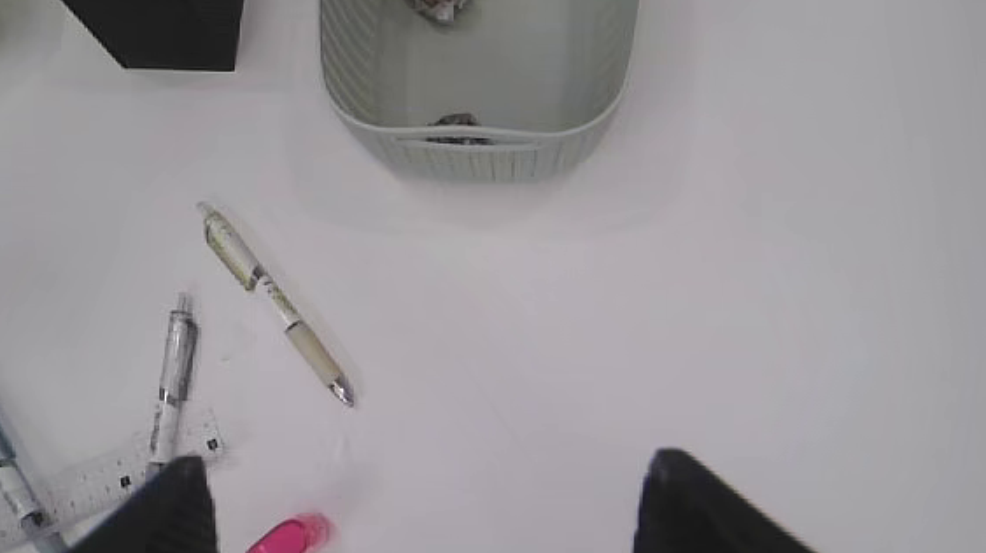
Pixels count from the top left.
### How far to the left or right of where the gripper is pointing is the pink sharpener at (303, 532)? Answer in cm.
5.3 left

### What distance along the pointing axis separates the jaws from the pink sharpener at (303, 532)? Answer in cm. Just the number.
23.5

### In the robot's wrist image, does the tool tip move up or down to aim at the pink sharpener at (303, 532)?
down

